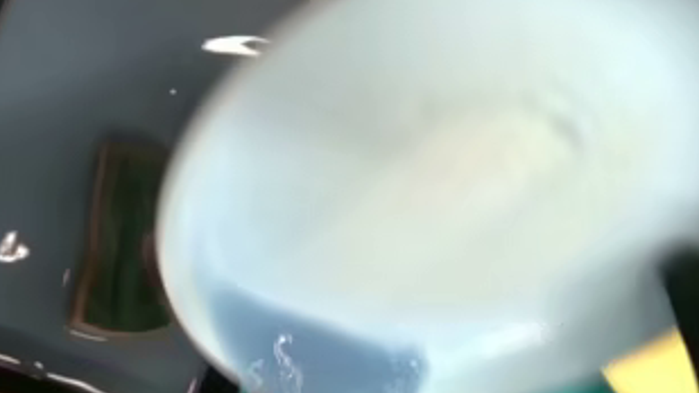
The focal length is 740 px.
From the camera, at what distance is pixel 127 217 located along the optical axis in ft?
1.22

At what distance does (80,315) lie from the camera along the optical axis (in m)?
0.36

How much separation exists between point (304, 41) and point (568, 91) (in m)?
0.08

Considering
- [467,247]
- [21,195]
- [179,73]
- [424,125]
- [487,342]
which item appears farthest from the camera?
[179,73]

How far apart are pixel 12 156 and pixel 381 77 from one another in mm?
233

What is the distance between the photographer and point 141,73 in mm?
376

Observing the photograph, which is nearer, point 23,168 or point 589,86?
point 589,86

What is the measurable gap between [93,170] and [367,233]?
0.19 meters

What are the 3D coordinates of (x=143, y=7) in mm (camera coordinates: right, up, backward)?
(-109, 101, -377)

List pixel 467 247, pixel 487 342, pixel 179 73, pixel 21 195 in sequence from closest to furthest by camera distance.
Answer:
pixel 467 247 < pixel 487 342 < pixel 21 195 < pixel 179 73

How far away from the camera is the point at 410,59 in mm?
188

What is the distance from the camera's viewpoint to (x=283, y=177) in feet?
0.65

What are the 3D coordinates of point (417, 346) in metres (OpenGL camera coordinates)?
(0.022, -0.052, -0.263)

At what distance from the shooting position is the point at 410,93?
19.6 cm

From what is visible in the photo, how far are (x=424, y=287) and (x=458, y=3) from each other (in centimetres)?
10.2

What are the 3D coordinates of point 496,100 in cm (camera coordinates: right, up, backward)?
(3.8, 2.6, -20.9)

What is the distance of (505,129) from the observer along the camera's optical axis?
0.716 ft

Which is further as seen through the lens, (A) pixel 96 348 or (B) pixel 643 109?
(A) pixel 96 348

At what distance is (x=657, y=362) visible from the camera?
0.54 metres

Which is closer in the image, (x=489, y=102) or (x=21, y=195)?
(x=489, y=102)

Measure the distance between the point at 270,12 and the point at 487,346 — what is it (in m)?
0.23

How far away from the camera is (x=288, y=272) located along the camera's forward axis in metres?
0.22
